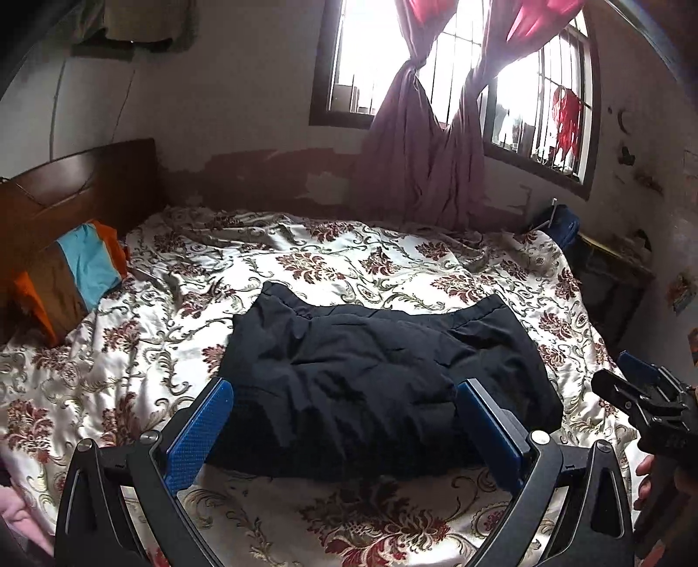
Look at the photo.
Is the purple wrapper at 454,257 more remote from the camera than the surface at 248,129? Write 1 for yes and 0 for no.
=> I'd need a view that shows the purple wrapper, and this one doesn't.
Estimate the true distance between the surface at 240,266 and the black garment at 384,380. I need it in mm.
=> My estimate is 512 mm.
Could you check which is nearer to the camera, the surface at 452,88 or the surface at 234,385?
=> The nearer one is the surface at 234,385.
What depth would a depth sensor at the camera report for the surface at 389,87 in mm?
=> Around 919 mm.
